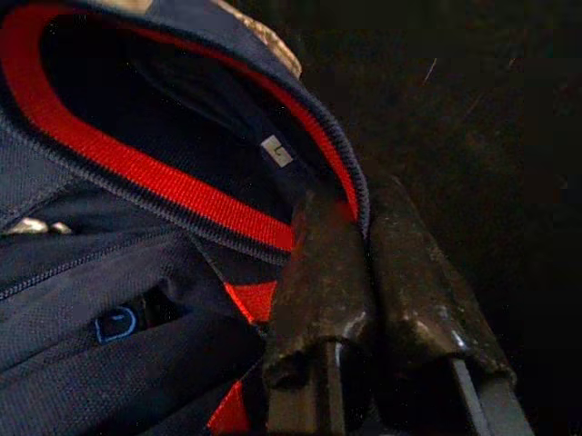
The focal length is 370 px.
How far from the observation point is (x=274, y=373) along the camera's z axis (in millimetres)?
55

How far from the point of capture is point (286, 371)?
2.13 inches

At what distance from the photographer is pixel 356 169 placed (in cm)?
6.5

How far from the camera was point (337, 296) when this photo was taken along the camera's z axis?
55 millimetres

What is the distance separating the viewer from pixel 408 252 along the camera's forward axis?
0.200 feet

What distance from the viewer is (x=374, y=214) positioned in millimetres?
69

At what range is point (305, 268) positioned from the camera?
0.061m

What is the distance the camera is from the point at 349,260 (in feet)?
0.197

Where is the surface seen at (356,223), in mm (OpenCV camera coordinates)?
(12, 2, 68)

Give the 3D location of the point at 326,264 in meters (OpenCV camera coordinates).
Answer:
(0.005, 0.008, 0.060)

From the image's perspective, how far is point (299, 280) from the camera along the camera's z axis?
0.060 meters

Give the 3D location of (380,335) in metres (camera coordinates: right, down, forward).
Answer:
(0.013, 0.019, 0.056)
